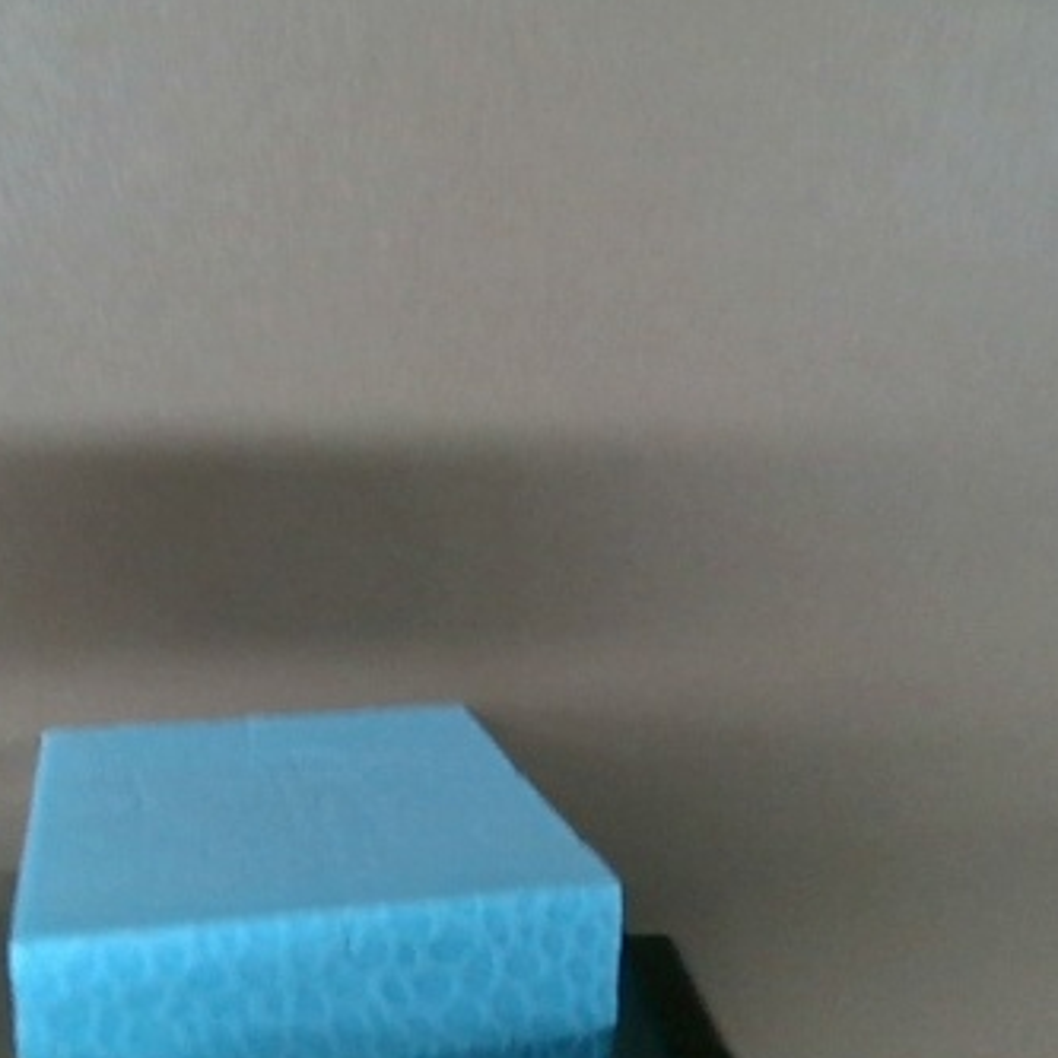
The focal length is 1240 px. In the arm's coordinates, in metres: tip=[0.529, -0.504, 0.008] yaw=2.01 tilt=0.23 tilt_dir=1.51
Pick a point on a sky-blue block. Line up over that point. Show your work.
Sky-blue block: at (316, 945)
Where the gripper would land: (294, 971)
Offset right in the image ≈ -0.002 m
Offset up in the image ≈ 0.026 m
Image right, in the arm's axes = (cos(yaw), sin(yaw)) = (cos(2.01), sin(2.01)) = (-0.425, 0.905)
Image up, in the arm's axes = (-sin(yaw), cos(yaw)) = (-0.905, -0.425)
Move = offset right × image right + offset up × image up = -0.002 × (-0.425, 0.905) + 0.026 × (-0.905, -0.425) = (-0.023, -0.013) m
Target = tip + move = (0.529, -0.504) + (-0.023, -0.013) = (0.506, -0.517) m
Length of the move = √((-0.023)² + (-0.013)²) = 0.026 m
Lined up already (within 0.02 m)? 0.026 ≥ 0.02, so no
